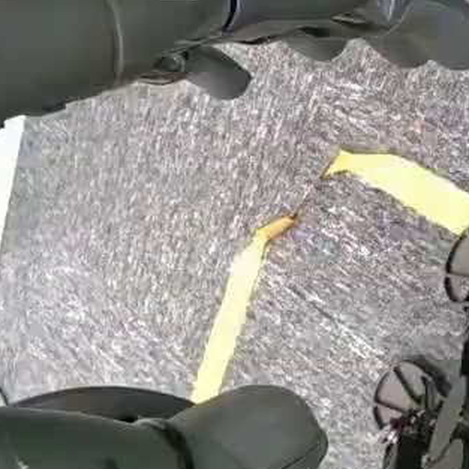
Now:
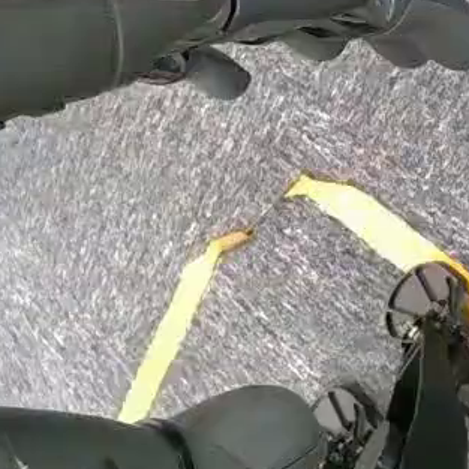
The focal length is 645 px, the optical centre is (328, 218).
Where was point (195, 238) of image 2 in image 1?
[240, 231]
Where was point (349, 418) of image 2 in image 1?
[419, 392]
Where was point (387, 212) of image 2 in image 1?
[432, 175]
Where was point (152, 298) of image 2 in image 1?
[204, 297]
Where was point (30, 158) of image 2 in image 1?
[69, 174]
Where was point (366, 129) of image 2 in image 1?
[400, 94]
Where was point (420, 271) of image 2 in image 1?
out of view
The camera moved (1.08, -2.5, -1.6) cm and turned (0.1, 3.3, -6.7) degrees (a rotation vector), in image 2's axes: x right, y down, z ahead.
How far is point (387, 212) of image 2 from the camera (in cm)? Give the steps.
Same point in image 1: (432, 175)
Lens distortion: small
Corrected for the turn = (432, 175) rotated by (-0.1, -3.3, 6.7) degrees = (398, 187)
Disparity in y = 187 - 212 = -25 px
Pixels from centre = 187 - 218 = -31 px
Depth = (focal length × move down - pixels from centre × move ahead) / disparity = (645 × (-2.5) - (-31) × (-1.6)) / (-25) = (-1612.5 - 49.6) / (-25) = -1662.1 / (-25) = 66.5 cm
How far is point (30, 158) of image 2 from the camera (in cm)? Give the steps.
Same point in image 1: (69, 174)
Lens distortion: small
Corrected for the turn = (69, 174) rotated by (-0.1, -3.3, 6.7) degrees = (32, 141)
Disparity in y = 141 - 158 = -17 px
Pixels from centre = 141 - 218 = -77 px
Depth = (focal length × move down - pixels from centre × move ahead) / disparity = (645 × (-2.5) - (-77) × (-1.6)) / (-17) = (-1612.5 - 123.2) / (-17) = -1735.7 / (-17) = 102.1 cm
